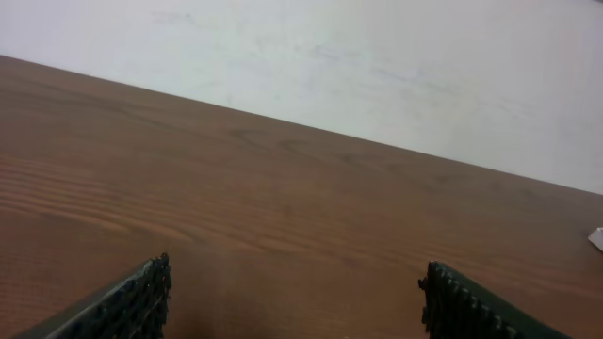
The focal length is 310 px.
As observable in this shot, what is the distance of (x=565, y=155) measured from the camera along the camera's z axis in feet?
2.40

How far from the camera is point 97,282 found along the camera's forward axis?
0.803ft

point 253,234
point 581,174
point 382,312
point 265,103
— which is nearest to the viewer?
point 382,312

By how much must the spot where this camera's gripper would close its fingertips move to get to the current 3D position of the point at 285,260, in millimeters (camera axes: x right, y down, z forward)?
(-19, 60, 223)

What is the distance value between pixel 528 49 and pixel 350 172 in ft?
1.44

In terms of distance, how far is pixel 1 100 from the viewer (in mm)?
411

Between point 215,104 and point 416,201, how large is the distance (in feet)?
1.34

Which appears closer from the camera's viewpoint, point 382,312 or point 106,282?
point 106,282

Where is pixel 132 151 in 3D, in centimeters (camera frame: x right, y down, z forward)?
(-22.5, -2.5, 39.9)

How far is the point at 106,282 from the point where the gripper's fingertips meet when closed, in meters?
0.23

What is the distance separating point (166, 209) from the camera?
0.33 meters

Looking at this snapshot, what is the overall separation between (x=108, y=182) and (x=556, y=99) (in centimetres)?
83.9

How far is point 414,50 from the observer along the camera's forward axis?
57.2 centimetres

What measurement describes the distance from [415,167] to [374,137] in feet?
0.35

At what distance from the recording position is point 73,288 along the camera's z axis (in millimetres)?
235

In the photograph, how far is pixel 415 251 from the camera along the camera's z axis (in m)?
0.39

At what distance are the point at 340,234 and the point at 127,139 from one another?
12.31 inches

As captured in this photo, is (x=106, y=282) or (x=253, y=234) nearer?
(x=106, y=282)

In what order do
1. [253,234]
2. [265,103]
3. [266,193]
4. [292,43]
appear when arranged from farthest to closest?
1. [265,103]
2. [292,43]
3. [266,193]
4. [253,234]

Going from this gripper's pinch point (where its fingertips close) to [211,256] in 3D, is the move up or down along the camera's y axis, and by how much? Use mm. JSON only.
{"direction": "down", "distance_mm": 50}

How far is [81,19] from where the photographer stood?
1.647 ft

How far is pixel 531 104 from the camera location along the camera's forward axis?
0.65 metres

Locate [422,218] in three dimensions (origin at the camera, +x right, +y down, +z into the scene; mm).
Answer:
(179, 74, 460)

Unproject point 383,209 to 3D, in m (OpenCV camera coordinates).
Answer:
(0.118, 0.058, 0.451)

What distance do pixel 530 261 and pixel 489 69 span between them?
0.37 metres

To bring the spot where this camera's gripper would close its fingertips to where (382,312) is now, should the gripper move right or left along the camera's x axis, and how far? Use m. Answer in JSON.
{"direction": "right", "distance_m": 0.079}

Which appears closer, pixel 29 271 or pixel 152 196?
pixel 29 271
